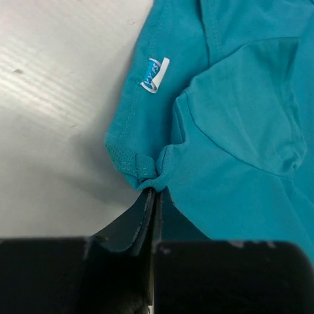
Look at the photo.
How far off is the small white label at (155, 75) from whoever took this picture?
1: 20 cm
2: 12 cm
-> 1
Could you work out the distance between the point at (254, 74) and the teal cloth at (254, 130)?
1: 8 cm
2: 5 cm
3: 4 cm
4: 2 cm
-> 2
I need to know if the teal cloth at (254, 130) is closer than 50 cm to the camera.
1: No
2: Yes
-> 2
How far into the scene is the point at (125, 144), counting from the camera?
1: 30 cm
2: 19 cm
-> 2
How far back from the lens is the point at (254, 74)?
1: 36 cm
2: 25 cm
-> 2
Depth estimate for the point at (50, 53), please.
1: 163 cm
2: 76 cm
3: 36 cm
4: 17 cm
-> 4
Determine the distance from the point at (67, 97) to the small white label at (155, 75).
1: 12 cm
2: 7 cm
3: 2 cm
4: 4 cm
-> 2
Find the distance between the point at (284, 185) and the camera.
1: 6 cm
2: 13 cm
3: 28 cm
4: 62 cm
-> 3
